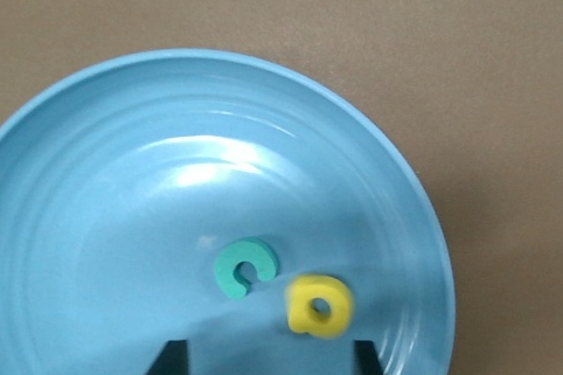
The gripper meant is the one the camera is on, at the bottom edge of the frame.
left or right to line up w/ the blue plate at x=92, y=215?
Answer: Left, judging by the image.
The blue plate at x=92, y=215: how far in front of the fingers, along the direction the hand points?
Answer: 0.026 m.
